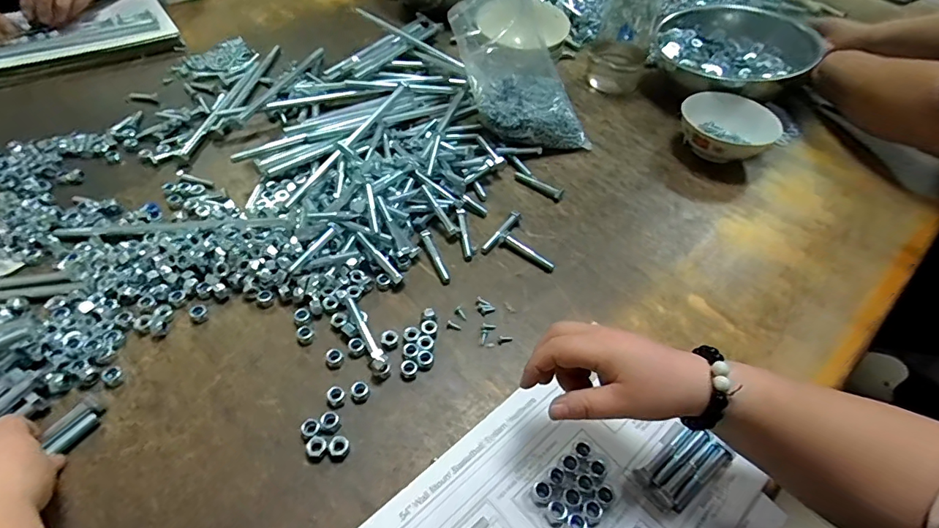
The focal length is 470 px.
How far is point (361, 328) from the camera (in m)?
0.45
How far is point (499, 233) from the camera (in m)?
0.55
